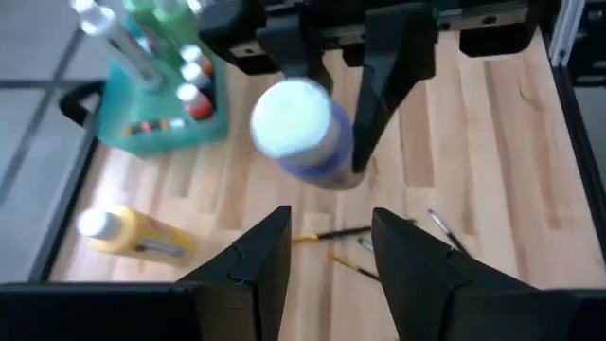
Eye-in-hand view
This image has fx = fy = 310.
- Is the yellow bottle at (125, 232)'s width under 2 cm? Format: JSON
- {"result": false}
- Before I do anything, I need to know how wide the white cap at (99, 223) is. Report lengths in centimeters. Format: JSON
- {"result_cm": 2.6}
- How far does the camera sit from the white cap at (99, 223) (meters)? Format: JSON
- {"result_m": 0.283}
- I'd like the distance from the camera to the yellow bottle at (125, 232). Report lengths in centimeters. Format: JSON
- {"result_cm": 30.3}
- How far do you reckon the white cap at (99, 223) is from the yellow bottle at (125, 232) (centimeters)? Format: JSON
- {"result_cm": 2.7}
